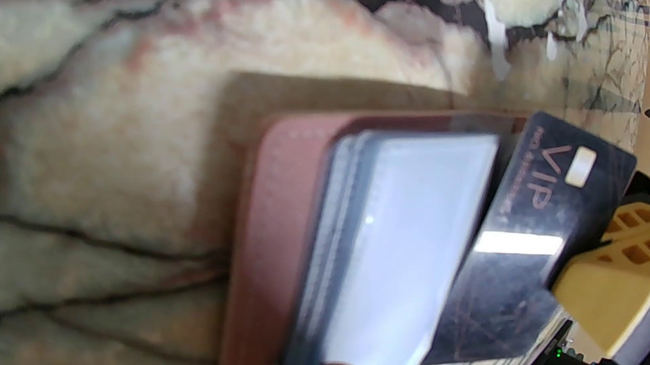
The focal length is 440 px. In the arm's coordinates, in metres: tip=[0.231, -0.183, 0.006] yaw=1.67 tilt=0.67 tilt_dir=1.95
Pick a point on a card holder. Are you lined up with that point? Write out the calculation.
Card holder: at (268, 208)
Where the gripper would land if it went straight down: (278, 364)
Error right in the picture ≈ -0.007 m
Error up in the picture ≈ 0.043 m
Picture right, in the arm's axes = (cos(yaw), sin(yaw)) = (cos(1.67), sin(1.67)) = (-0.099, 0.995)
Picture up, in the arm's axes = (-sin(yaw), cos(yaw)) = (-0.995, -0.099)
Move = error right × picture right + error up × picture up = -0.007 × (-0.099, 0.995) + 0.043 × (-0.995, -0.099) = (-0.042, -0.011) m
New position = tip + move = (0.231, -0.183) + (-0.042, -0.011) = (0.189, -0.194) m
Length of the move = √((-0.042)² + (-0.011)²) = 0.043 m
Lined up (within 0.02 m)? 0.043 ≥ 0.02, so no
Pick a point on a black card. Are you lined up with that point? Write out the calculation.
Black card: at (529, 234)
Where the gripper would land if it went straight down: (278, 364)
Error right in the picture ≈ 0.071 m
Error up in the picture ≈ 0.019 m
Picture right, in the arm's axes = (cos(yaw), sin(yaw)) = (cos(1.67), sin(1.67)) = (-0.099, 0.995)
Picture up, in the arm's axes = (-sin(yaw), cos(yaw)) = (-0.995, -0.099)
Move = error right × picture right + error up × picture up = 0.071 × (-0.099, 0.995) + 0.019 × (-0.995, -0.099) = (-0.026, 0.069) m
New position = tip + move = (0.231, -0.183) + (-0.026, 0.069) = (0.205, -0.114) m
Length of the move = √((-0.026)² + 0.069²) = 0.074 m
Lined up (within 0.02 m)? 0.074 ≥ 0.02, so no
